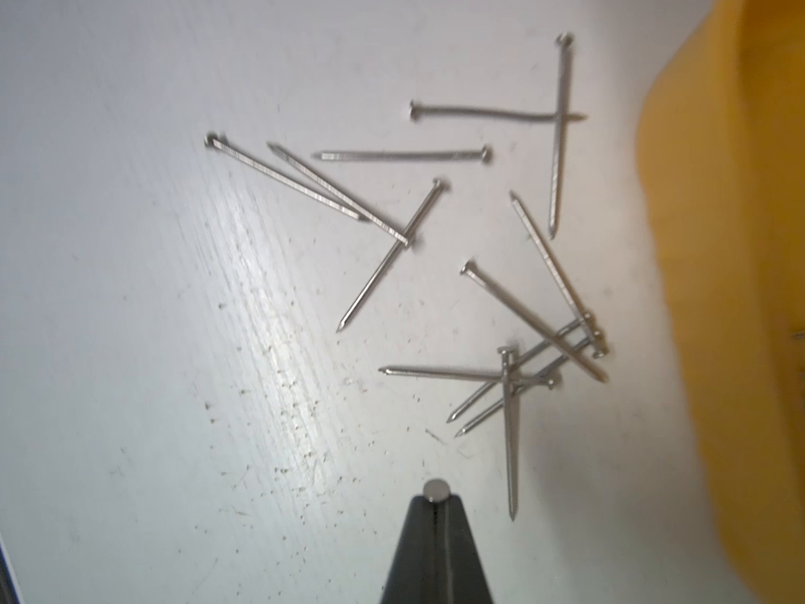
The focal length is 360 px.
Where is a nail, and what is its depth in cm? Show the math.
Pixel: (218, 144)
Edge pixels: (206, 136), (354, 210)
Apparent span = √((354 − 206)² + (210 − 136)²) = 165 px
Actual span ≈ 7.0 cm
Distance from the camera = focal length × actual span ÷ apparent span = 360 × 7.0 ÷ 165 = 15.3 cm
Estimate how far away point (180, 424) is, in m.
0.160
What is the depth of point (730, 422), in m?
0.129
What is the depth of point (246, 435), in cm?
16.0
